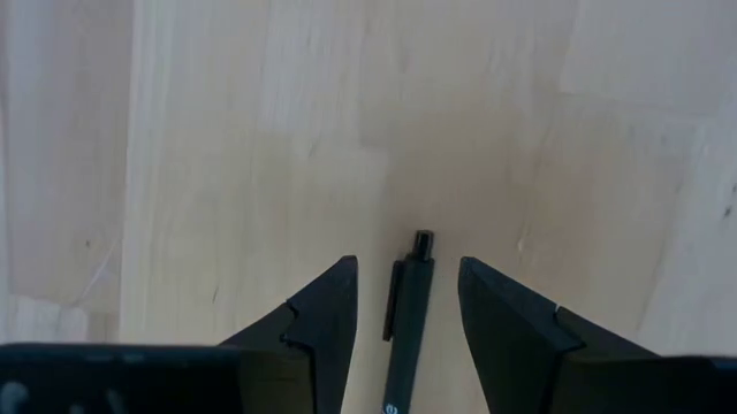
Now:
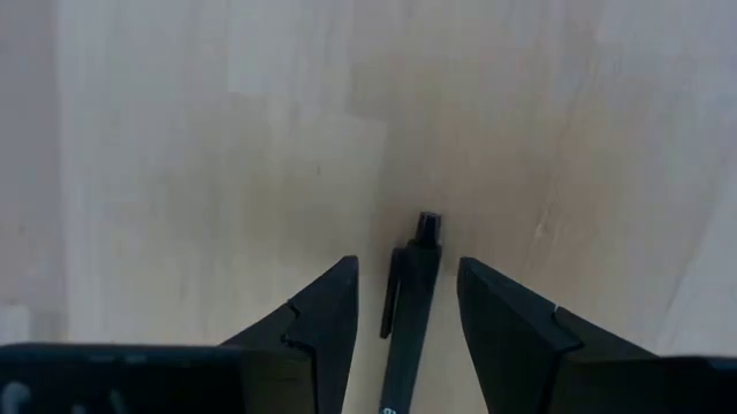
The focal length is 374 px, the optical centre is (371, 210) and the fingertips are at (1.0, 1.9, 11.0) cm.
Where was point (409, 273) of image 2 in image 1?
[407, 282]
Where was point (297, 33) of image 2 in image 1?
[318, 84]
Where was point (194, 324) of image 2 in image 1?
[225, 325]
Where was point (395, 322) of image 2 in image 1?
[396, 325]
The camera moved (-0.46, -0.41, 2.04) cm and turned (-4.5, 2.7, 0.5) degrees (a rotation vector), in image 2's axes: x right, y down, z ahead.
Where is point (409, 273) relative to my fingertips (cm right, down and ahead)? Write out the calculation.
In image 1: (407, 282)
Lens distortion: small
With the camera's turn undone = (407, 282) rotated by (4.5, -2.7, -0.5) degrees = (389, 251)
Parallax in y = 251 - 273 = -22 px
Pixels from centre = 251 - 210 = 41 px
Depth = (focal length * move down - pixels from centre * move ahead) / parallax = (374 * (-0.41) - 41 * 2.04) / (-22) = (-153.34 - 83.64) / (-22) = -236.98 / (-22) = 10.8 cm
Right of the camera = (x - centre x) * depth / focal length = (409 - 371) * 10.8 / 374 = 1.1 cm
Down from the camera = (y - centre y) * depth / focal length = (273 - 210) * 10.8 / 374 = 1.8 cm
Offset = (right, down, depth) - fingertips = (1.1, 1.8, 10.8) - (1.0, 1.9, 11.0) = (0.1, -0.1, -0.2) cm
Is that point where the fingertips would close? yes
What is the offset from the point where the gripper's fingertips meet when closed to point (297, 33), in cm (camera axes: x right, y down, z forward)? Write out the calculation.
In image 1: (318, 84)
Lens distortion: small
With the camera's turn undone = (318, 84) rotated by (4.5, -2.7, -0.5) degrees = (297, 50)
Parallax in y = 50 - 33 = 17 px
Pixels from centre = 50 - 210 = -160 px
Depth = (focal length * move down - pixels from centre * move ahead) / parallax = (374 * (-0.41) - (-160) * 2.04) / 17 = (-153.34 - (-326.4)) / 17 = 173.06 / 17 = 10.2 cm
Right of the camera = (x - centre x) * depth / focal length = (297 - 371) * 10.2 / 374 = -2.0 cm
Down from the camera = (y - centre y) * depth / focal length = (33 - 210) * 10.2 / 374 = -4.8 cm
Offset = (right, down, depth) - fingertips = (-2.0, -4.8, 10.2) - (1.0, 1.9, 11.0) = (-3.0, -6.7, -0.8) cm
Is that point where the fingertips would close? no
